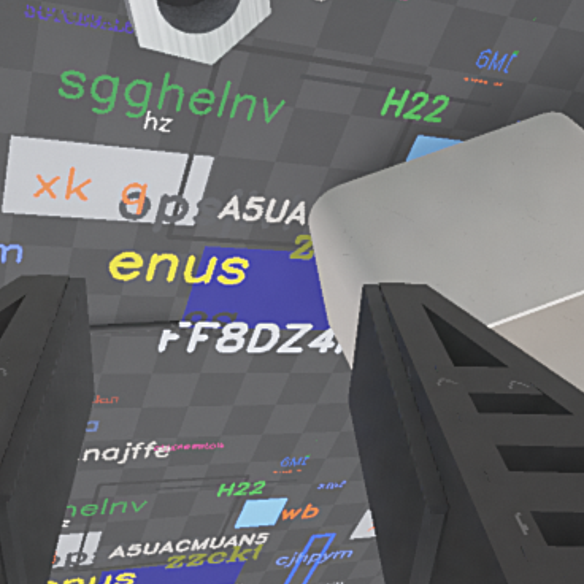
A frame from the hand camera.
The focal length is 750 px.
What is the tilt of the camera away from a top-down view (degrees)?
Around 47°.
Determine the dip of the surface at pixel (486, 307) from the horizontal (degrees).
Around 90°.
